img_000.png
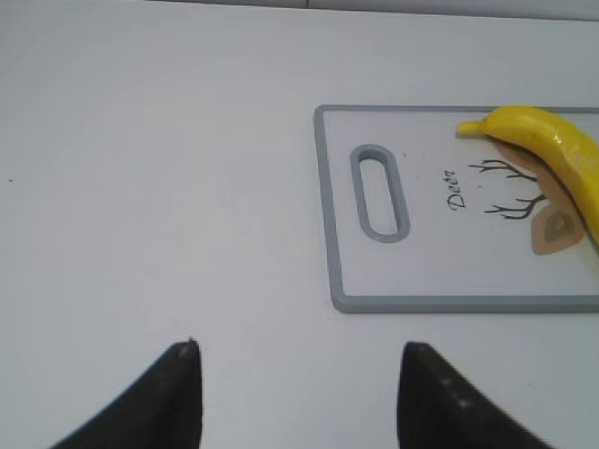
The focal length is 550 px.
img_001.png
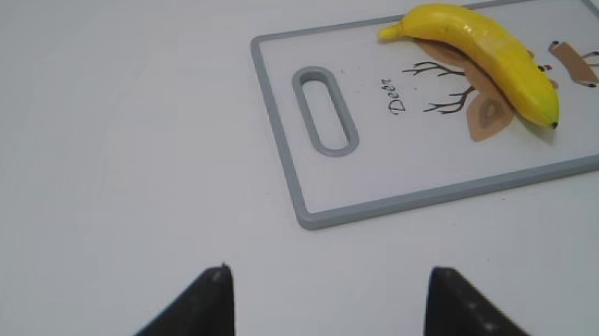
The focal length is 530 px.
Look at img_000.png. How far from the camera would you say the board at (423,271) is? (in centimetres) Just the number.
41.2

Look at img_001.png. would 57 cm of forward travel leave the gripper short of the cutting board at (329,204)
no

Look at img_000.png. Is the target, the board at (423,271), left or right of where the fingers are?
right

